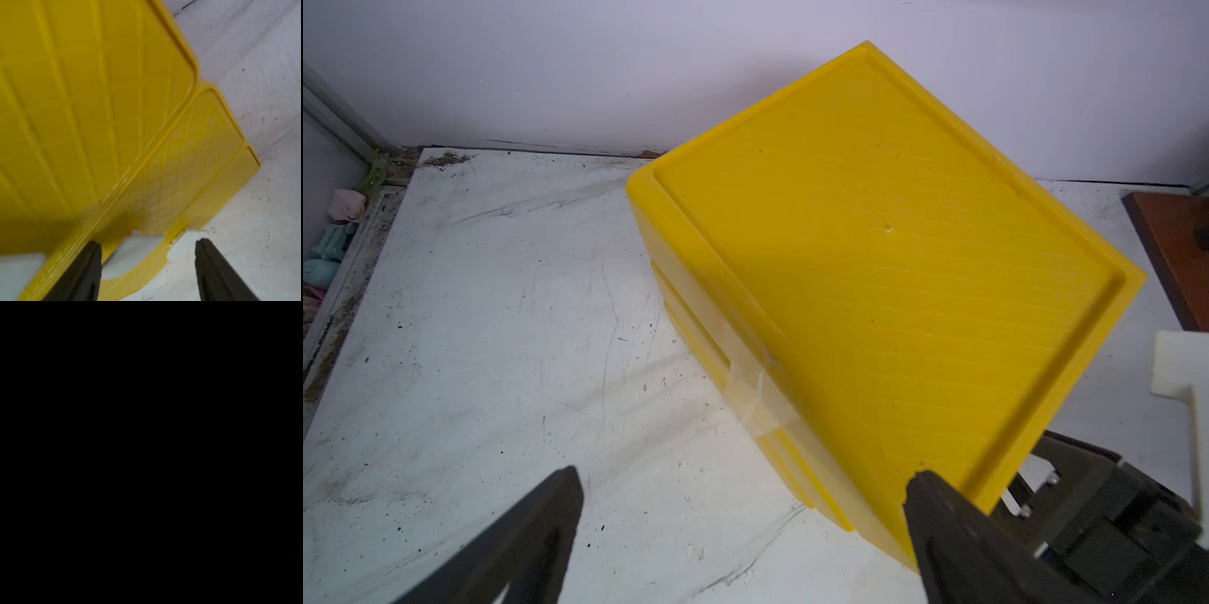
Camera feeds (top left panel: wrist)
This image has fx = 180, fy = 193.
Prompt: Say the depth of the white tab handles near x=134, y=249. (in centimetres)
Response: Roughly 10.7 centimetres.

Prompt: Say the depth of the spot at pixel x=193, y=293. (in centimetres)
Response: Roughly 19.2 centimetres.

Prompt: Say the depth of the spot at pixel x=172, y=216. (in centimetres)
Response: Roughly 12.7 centimetres.

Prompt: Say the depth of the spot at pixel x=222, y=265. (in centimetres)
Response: Roughly 7.6 centimetres.

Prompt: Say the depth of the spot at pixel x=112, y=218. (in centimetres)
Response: Roughly 8.5 centimetres.

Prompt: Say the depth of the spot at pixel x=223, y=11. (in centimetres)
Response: Roughly 25.5 centimetres.

